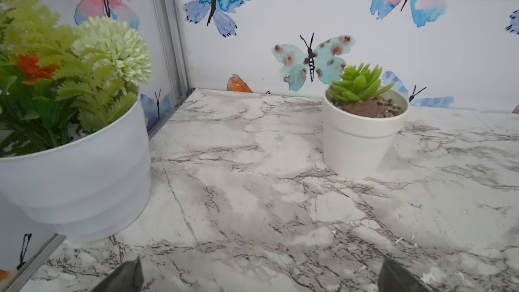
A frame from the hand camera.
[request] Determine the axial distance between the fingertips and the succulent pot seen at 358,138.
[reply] 6.4 inches
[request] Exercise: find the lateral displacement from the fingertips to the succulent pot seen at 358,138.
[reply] 4.3 inches to the right
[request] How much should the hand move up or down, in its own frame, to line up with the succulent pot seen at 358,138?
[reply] 1.3 inches down
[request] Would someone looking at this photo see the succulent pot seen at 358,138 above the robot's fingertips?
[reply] yes
